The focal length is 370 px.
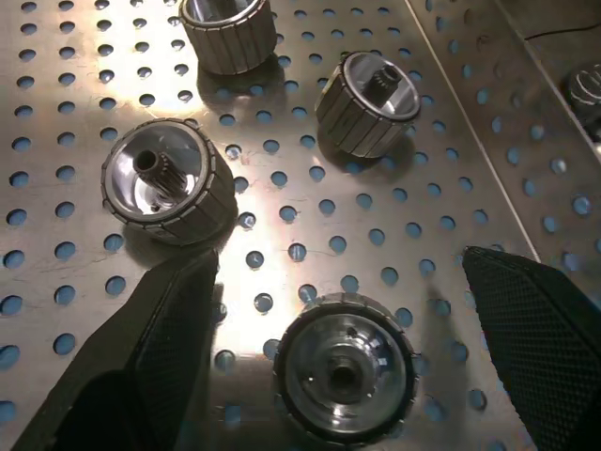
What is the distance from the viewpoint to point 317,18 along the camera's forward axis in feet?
0.55

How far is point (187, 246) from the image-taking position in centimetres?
12.1

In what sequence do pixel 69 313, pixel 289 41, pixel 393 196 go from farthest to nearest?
pixel 289 41 → pixel 393 196 → pixel 69 313

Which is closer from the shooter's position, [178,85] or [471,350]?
[471,350]

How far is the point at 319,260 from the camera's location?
0.12 m

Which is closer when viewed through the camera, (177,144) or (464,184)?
(177,144)

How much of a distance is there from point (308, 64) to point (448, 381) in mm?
131

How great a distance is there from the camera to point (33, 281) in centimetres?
11.0

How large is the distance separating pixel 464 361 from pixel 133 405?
0.09 metres

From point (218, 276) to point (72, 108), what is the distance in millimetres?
89

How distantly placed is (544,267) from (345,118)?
7.9 cm

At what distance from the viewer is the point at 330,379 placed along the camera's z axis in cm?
9.2

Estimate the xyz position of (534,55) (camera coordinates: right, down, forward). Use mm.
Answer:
(86, -63, 133)

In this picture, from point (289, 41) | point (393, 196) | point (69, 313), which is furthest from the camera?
point (289, 41)

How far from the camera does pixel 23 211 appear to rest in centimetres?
12.2

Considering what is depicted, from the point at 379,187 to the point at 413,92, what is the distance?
36mm

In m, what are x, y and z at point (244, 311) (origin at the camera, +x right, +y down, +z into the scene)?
(-0.017, 0.026, 0.113)

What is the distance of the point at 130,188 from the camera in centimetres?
11.0

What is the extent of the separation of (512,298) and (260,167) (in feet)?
0.29

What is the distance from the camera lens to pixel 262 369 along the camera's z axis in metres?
0.11

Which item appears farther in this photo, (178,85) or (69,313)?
(178,85)

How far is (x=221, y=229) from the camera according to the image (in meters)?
0.12

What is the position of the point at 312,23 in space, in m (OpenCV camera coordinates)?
(0.005, -0.091, 0.165)
